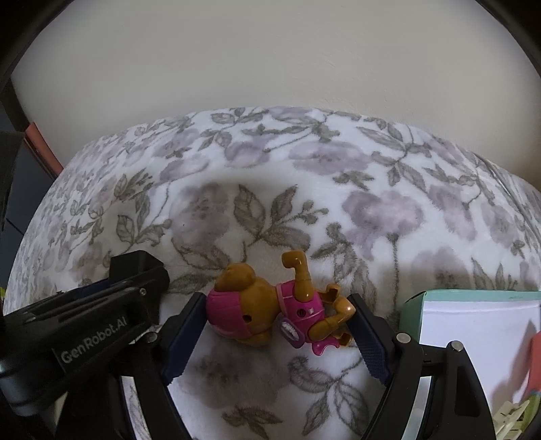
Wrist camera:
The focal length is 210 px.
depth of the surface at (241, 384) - 4.1 in
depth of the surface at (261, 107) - 10.3 in
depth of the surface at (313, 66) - 7.9 in
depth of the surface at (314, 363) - 4.2 in
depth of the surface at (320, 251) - 5.5 in
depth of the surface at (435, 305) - 3.9 in
